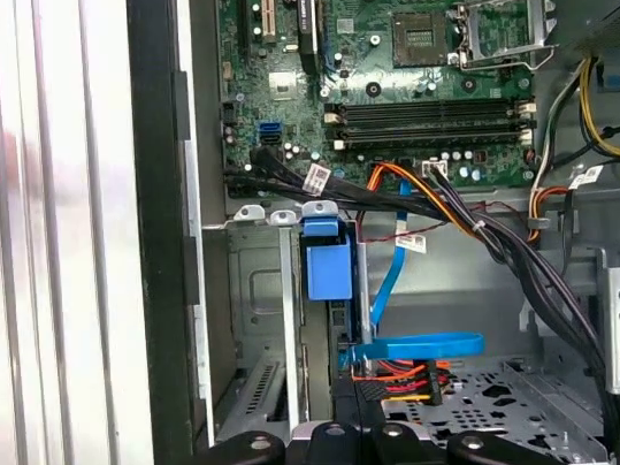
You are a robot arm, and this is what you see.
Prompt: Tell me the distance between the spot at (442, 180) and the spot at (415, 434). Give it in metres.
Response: 0.233 m

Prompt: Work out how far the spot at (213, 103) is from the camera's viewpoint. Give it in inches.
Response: 13.3 in

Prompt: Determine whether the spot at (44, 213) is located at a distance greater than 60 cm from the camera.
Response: No

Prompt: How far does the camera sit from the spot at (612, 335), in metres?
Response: 0.213 m

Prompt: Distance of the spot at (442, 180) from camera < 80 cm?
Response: Yes

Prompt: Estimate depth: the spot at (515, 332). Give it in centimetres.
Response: 37.5 cm

